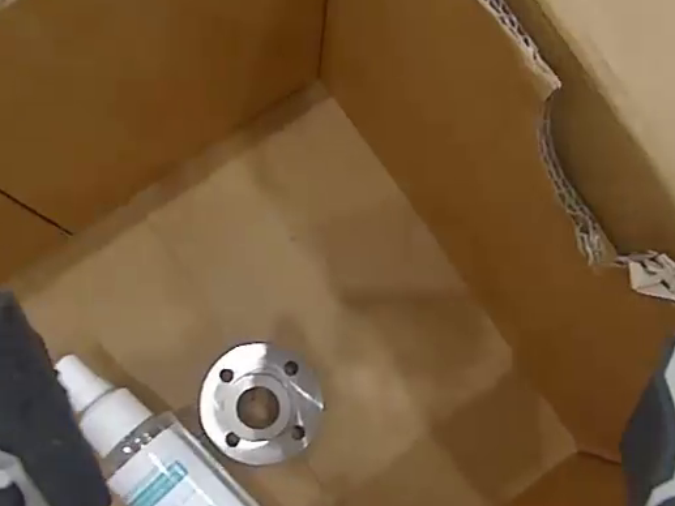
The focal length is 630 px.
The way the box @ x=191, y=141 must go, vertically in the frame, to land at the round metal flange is down.
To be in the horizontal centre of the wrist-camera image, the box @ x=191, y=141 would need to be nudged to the right.
